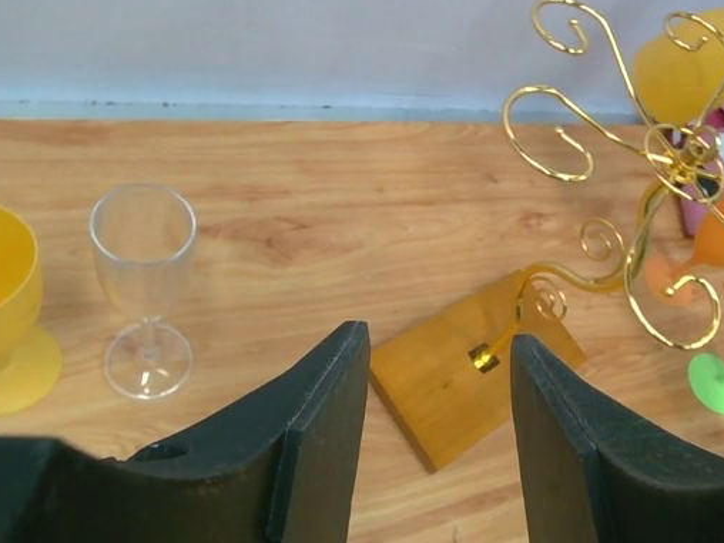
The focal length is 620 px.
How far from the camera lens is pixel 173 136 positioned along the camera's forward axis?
0.642 metres

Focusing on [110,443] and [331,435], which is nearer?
[331,435]

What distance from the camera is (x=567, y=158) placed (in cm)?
79.3

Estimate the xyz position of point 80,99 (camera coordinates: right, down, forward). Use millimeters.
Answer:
(-277, -172, 646)

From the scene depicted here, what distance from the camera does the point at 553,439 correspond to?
88mm

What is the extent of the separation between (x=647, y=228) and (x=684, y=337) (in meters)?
0.395

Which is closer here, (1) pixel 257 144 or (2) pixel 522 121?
(1) pixel 257 144

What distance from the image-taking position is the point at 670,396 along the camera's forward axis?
647 millimetres

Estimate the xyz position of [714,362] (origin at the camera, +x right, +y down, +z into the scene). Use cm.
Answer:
(41.6, 10.8, 68.0)

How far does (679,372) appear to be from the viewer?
66.7 cm

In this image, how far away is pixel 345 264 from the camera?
24.47 inches

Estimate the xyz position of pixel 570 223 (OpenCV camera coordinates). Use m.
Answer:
(0.258, -0.060, 0.735)

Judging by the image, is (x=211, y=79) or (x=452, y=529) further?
(x=211, y=79)

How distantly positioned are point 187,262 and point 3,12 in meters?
0.337

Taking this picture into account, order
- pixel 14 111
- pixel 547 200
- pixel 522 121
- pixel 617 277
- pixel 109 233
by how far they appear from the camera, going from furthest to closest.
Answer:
pixel 522 121 → pixel 547 200 → pixel 14 111 → pixel 617 277 → pixel 109 233

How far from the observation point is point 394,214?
2.192 feet

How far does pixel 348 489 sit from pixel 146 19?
0.565m

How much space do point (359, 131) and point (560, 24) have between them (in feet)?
0.890

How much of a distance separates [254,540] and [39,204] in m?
0.576

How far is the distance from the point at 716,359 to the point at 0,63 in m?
0.802

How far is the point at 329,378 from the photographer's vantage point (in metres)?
0.109

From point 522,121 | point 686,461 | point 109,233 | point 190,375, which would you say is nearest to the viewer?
point 686,461

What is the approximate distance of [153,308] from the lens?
403mm
